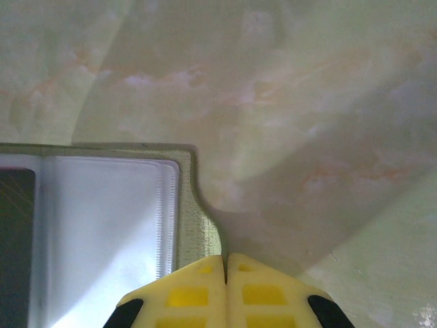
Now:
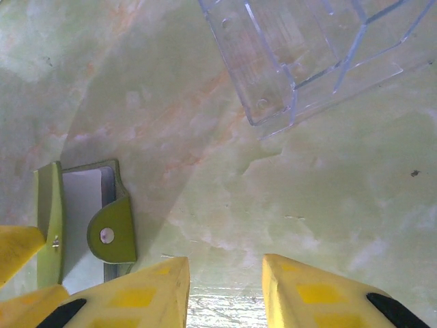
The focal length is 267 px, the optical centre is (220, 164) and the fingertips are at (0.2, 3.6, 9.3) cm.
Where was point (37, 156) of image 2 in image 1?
[52, 100]
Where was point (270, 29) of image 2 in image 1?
out of view
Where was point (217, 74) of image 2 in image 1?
out of view
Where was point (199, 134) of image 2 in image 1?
[405, 122]
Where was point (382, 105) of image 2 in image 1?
out of view
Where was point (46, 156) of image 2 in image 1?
[68, 103]
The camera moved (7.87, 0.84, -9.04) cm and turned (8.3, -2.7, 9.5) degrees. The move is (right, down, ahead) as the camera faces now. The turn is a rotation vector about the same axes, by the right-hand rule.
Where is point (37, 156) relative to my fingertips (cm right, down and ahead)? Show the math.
Match in image 1: (52, 100)
Lens distortion: small
Without the rotation = (52, 100) rotated by (-8.3, 2.7, -9.5) degrees = (67, 167)
Shift in x = 67 - 37 = 30 px
Pixels from centre = 67 - 220 = -153 px
Depth = (focal length * move right - pixels from centre * move ahead) / shift = (267 * 7.87 - (-153) * (-9.04)) / 30 = (2101.29 - 1383.12) / 30 = 718.17 / 30 = 23.9 cm
Right of the camera ~ -16.5 cm
Down from the camera ~ -0.7 cm
From the fingertips = (right, down, depth) - fingertips = (-16.5, -0.7, 23.9) - (0.2, 3.6, 9.3) = (-16.7, -4.3, 14.6) cm
Between the fingers? no
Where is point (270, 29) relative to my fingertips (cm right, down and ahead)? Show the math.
Match in image 1: out of view, so can't triangulate
Estimated depth ~ 16.4 cm
Right of the camera = (x - centre x) * depth / focal length = (270 - 220) * 16.4 / 267 = 3.1 cm
Down from the camera = (y - centre y) * depth / focal length = (29 - 164) * 16.4 / 267 = -8.3 cm
From the fingertips = (right, down, depth) - fingertips = (3.1, -8.3, 16.4) - (0.2, 3.6, 9.3) = (2.9, -11.9, 7.1) cm
Between the fingers? no
